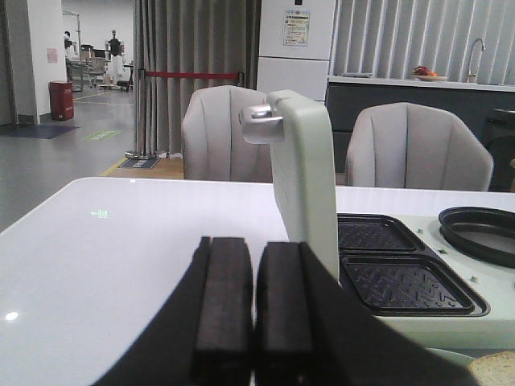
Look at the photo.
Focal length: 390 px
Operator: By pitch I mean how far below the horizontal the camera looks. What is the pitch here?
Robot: roughly 18°
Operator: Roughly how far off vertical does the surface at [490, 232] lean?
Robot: roughly 87°
